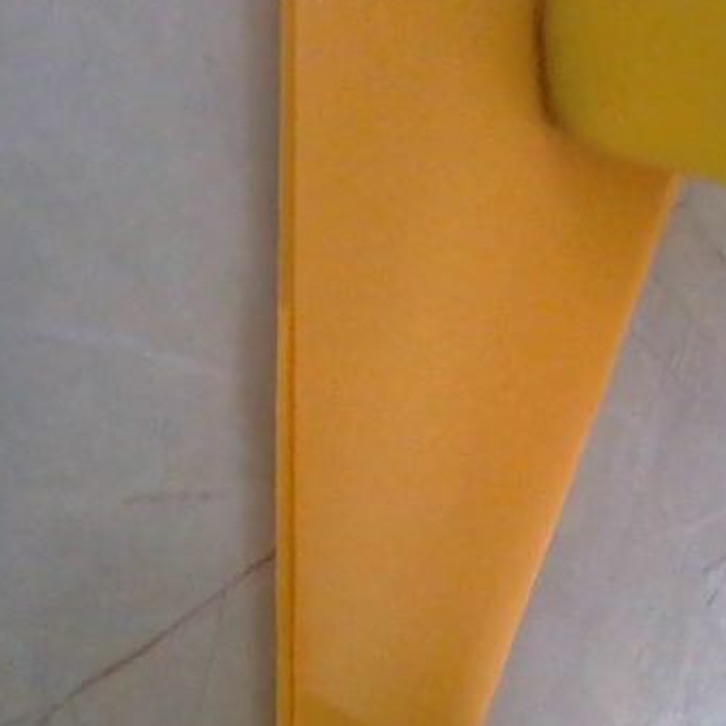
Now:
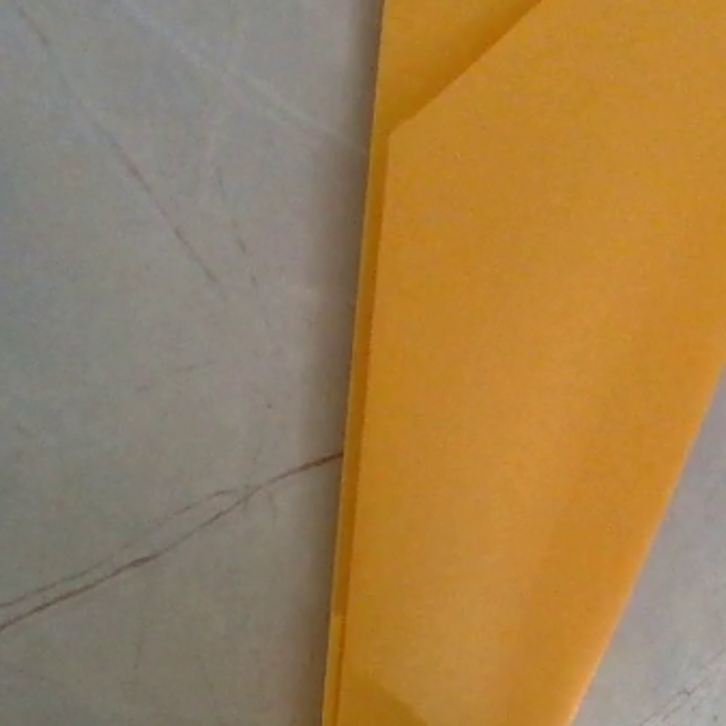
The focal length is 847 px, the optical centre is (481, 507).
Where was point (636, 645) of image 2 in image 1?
out of view
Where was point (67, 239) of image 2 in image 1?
out of view
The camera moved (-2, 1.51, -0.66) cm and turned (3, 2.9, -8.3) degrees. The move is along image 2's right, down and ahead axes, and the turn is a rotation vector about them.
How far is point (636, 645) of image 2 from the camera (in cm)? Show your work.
Match in image 1: out of view, so can't triangulate
Depth by eye ≈ 10.5 cm
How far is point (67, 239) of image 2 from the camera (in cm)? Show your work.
Match in image 1: out of view, so can't triangulate
Depth by eye ≈ 5.6 cm
